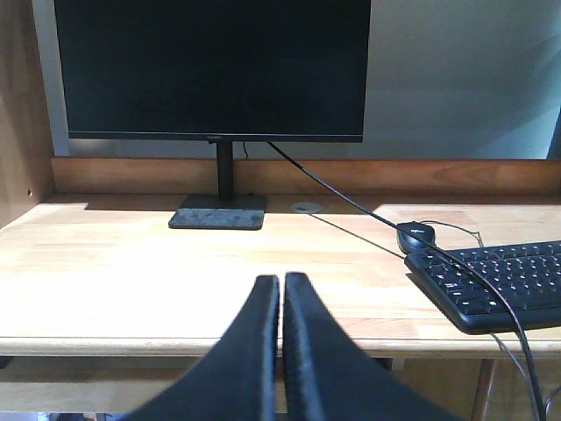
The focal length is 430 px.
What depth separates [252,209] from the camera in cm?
85.9

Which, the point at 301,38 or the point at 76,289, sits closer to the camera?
the point at 76,289

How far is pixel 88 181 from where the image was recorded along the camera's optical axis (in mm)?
1019

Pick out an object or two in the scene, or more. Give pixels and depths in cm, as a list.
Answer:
- dark-screened monitor (209,67): 75.9 cm
- black keyboard (499,281): 57.5 cm
- black mouse (419,232): 71.5 cm

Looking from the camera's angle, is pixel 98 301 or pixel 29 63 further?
pixel 29 63

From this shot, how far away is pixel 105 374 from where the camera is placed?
1.765 feet

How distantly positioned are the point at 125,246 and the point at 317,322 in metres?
0.711

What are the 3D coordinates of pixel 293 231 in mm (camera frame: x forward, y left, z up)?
(786, -22, -62)

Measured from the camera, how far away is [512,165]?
3.219 feet

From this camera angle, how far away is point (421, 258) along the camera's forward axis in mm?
626

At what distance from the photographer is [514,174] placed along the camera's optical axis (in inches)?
38.77

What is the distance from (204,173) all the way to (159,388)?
0.524 m

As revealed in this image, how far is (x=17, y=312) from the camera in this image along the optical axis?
1.729ft

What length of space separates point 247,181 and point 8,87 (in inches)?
19.35

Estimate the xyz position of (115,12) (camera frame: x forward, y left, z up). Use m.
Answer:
(0.736, 0.280, 0.311)

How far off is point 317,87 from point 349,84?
5.8 centimetres

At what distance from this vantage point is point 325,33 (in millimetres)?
754

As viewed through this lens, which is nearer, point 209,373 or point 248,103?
point 209,373
